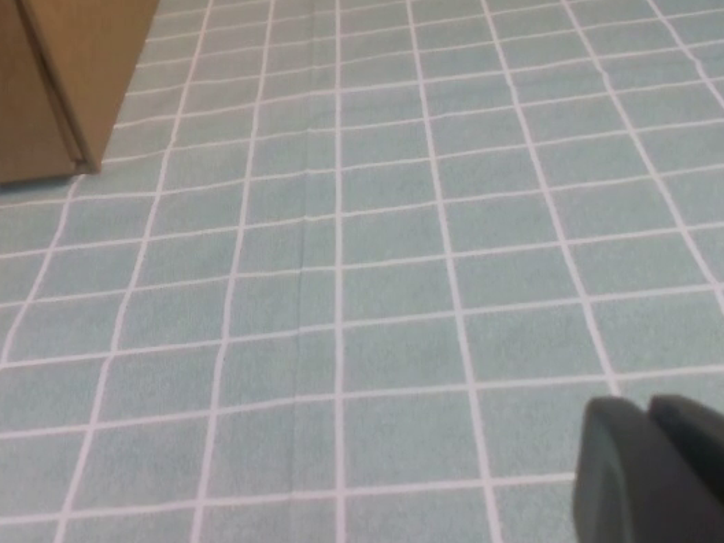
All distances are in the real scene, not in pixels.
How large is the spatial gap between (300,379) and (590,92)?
0.238 m

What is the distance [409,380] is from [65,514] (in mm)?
127

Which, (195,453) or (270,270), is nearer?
(195,453)

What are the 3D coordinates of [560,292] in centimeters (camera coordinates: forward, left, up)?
(32.8, -7.7, -0.8)

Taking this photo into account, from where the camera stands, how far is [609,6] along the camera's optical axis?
1.710 feet

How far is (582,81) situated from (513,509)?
0.897 ft

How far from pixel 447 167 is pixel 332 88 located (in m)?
0.112

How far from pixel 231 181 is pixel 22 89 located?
0.107 m

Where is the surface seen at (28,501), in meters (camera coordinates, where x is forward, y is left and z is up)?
(0.276, 0.113, -0.078)

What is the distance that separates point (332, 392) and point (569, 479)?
0.087 m

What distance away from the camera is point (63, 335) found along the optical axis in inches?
13.40

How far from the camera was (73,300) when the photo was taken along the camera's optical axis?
358 millimetres

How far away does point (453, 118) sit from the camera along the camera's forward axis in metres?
0.441

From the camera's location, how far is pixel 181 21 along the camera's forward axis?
0.585 meters

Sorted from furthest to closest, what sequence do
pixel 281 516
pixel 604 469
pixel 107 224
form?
pixel 107 224
pixel 281 516
pixel 604 469

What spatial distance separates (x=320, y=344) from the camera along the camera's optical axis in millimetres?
320

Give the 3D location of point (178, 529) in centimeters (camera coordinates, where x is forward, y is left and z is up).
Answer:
(26.1, 5.9, -8.3)

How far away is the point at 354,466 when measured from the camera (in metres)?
0.273

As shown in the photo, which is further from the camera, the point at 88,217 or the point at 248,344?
the point at 88,217

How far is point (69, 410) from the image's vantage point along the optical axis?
0.307 meters

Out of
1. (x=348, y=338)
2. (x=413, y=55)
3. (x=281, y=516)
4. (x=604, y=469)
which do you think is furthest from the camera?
(x=413, y=55)

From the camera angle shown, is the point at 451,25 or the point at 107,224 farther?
the point at 451,25

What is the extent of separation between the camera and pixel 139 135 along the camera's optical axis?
46.6cm
